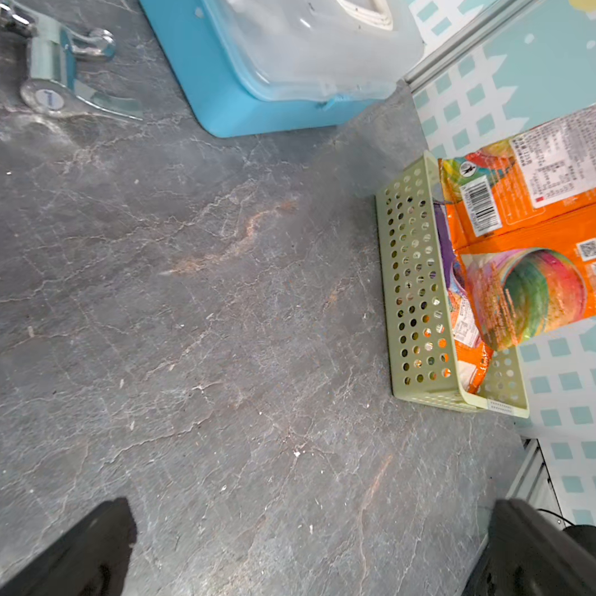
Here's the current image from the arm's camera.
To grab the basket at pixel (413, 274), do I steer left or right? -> right
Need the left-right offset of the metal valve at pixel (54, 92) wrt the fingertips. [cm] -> left by 14.9
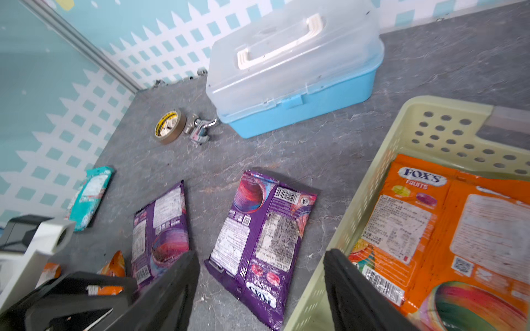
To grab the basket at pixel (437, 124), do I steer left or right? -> right
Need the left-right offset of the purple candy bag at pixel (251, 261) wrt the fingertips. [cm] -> left by 1.5
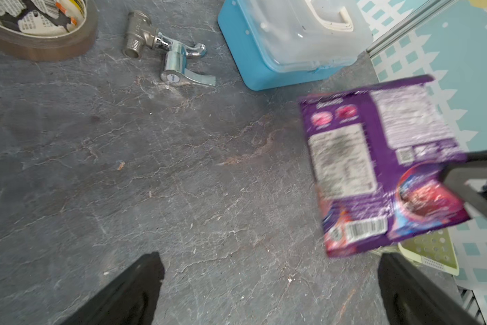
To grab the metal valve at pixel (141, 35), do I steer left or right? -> left
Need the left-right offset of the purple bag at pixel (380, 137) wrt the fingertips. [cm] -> right by 10.3
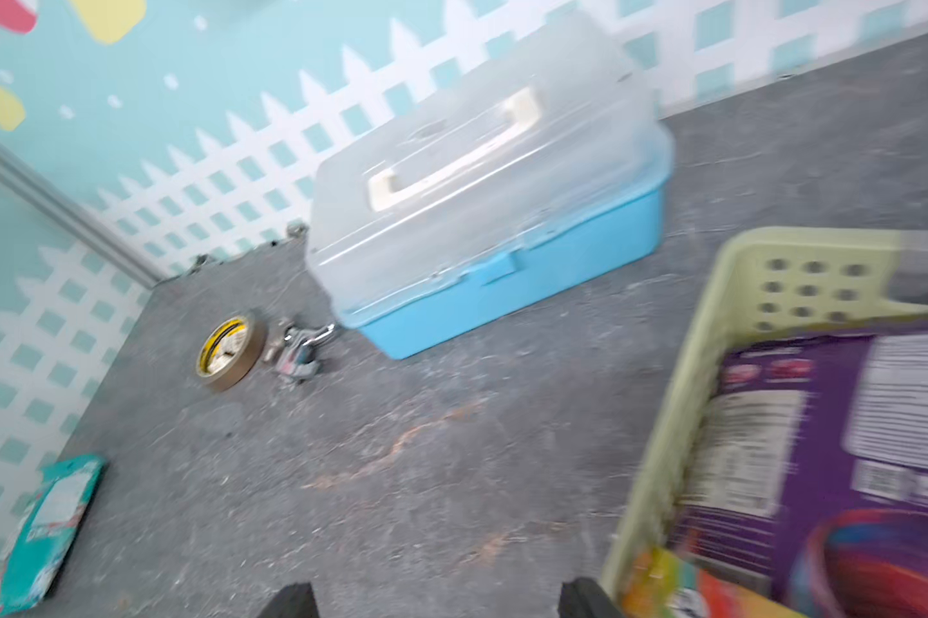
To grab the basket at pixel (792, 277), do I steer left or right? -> right
